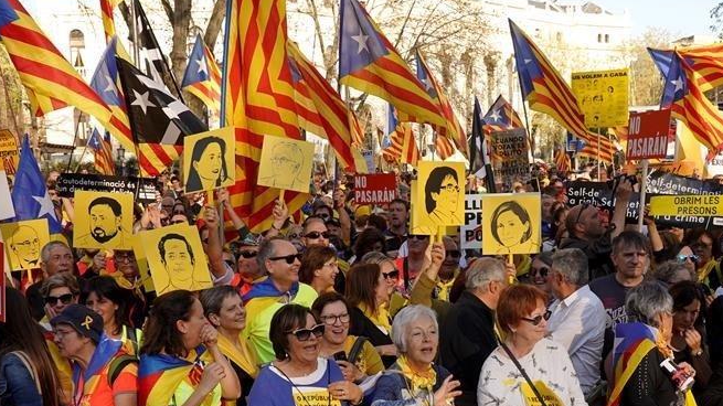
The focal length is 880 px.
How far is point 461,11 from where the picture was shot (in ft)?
121

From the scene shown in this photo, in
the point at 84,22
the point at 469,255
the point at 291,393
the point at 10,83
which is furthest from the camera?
the point at 84,22

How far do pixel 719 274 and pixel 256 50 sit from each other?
436 centimetres

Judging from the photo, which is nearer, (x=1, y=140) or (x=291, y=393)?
(x=291, y=393)

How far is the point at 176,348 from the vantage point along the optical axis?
4.32 meters

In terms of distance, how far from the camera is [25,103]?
3663 centimetres

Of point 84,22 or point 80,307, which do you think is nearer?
point 80,307

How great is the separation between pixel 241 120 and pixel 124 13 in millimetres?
5899

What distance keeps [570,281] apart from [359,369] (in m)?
1.42

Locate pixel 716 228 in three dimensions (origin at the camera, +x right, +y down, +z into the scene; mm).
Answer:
(3271, 240, 8118)

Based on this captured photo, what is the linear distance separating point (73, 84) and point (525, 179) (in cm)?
721

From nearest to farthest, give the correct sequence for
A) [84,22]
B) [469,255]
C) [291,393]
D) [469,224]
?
[291,393] < [469,224] < [469,255] < [84,22]

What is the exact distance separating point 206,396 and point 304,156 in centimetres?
322

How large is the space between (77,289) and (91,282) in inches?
30.0

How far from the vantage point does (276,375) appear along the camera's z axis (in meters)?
4.13

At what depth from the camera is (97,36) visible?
6586 cm

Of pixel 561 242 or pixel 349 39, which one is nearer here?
pixel 561 242

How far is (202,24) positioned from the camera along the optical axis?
174ft

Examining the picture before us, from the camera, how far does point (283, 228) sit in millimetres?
9178

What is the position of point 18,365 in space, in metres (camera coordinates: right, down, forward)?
(-1.53, 0.73, 3.92)

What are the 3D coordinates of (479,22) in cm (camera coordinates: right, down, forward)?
(495, -753, 3752)

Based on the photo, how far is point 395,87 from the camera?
33.8 ft

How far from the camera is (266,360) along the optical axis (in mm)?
5238
